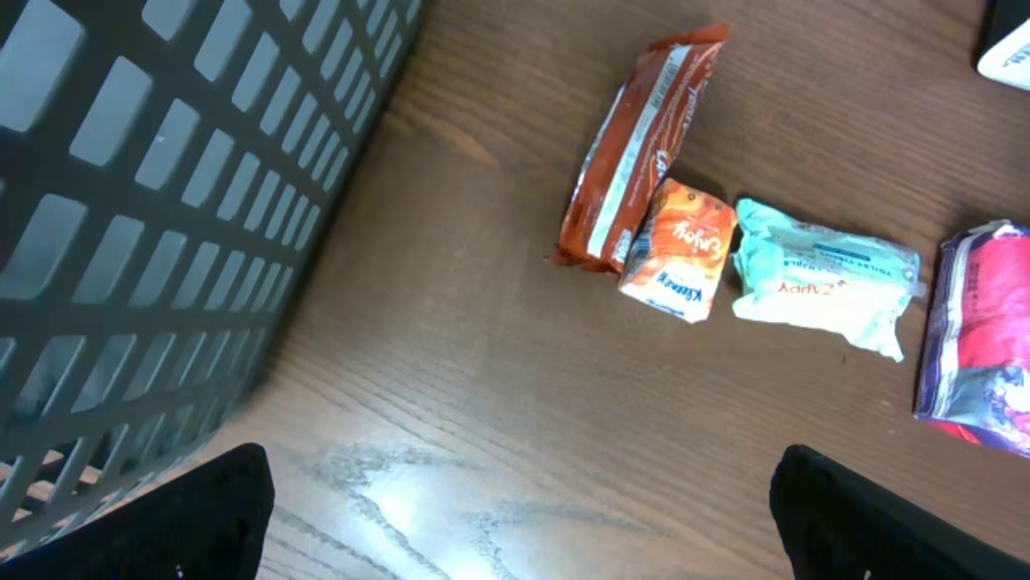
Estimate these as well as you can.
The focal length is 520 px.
**Question:** Which half of the photo would you search to find the orange packet at (x=681, y=247), left or right?
**Answer:** Right

**Question:** Suppose another picture is butted against this photo's left edge. Is the orange packet at (x=681, y=247) nearer that shared border than the opposite edge?
**Answer:** No

**Question:** If the gripper ignored the item closer to the image's bottom edge, which of the orange packet at (x=681, y=247) or the orange-brown packet at (x=638, y=142) would it pick?
**Answer:** The orange-brown packet

